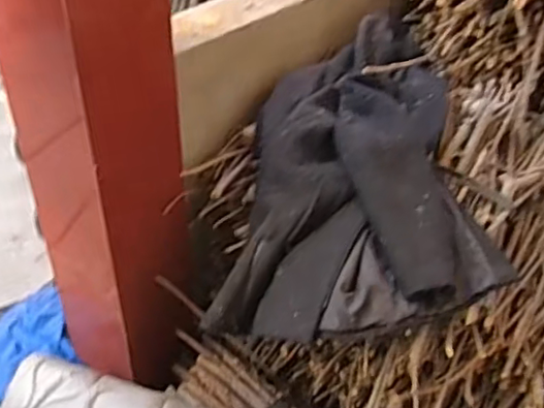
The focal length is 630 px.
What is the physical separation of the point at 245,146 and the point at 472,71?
0.72m

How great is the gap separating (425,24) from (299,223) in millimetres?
920

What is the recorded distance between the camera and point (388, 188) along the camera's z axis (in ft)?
3.69

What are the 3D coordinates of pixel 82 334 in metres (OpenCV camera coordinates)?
(-0.426, 0.297, 1.446)

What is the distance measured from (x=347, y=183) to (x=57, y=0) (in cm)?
52.8

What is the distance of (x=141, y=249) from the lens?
1.25 metres

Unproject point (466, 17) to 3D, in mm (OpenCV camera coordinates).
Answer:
(506, -478, 1678)

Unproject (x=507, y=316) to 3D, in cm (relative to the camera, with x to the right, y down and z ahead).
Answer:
(47.5, 22.6, 122.4)

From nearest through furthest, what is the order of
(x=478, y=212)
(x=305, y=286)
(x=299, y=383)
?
(x=305, y=286)
(x=478, y=212)
(x=299, y=383)

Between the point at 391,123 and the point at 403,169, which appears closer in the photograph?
the point at 403,169

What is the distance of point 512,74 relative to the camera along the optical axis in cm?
161.6

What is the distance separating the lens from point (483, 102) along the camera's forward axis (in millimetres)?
1406

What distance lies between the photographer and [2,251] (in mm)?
2285

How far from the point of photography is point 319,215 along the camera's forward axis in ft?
3.73

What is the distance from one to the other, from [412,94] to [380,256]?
1.576ft

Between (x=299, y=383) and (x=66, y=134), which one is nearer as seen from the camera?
(x=66, y=134)

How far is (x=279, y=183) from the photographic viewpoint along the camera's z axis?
1172 millimetres

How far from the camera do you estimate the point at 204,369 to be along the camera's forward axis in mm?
1344

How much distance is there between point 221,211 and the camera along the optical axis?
1.40 metres

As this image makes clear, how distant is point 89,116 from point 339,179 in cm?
42.7

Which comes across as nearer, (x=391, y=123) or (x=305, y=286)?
(x=305, y=286)

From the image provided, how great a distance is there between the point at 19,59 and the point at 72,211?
28.6 centimetres

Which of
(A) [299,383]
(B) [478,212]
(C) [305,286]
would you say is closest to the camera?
(C) [305,286]
